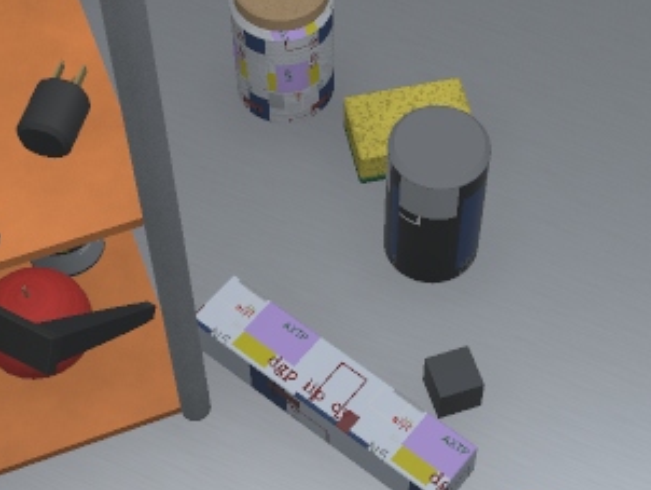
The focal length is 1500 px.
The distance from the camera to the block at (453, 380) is 0.962m.
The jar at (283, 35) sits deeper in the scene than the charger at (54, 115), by 0.231m.
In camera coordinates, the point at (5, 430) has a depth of 0.973m.
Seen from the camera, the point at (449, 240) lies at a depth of 0.987m.
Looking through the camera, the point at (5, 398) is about 0.985m away.
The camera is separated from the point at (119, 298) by 1.023m.
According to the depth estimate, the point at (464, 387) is 0.959m from the camera.
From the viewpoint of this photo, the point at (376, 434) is 0.937m away.
